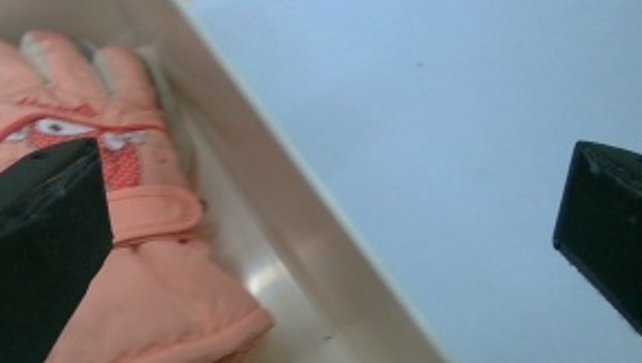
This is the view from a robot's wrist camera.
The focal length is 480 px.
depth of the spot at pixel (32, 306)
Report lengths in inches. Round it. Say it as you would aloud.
Three inches
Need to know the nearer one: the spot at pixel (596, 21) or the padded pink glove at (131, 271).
The padded pink glove at (131, 271)
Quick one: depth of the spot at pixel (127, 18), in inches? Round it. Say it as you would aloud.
Twelve inches
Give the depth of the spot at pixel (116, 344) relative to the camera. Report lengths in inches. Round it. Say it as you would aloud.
Six inches
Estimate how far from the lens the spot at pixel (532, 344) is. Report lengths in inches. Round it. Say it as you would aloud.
Ten inches
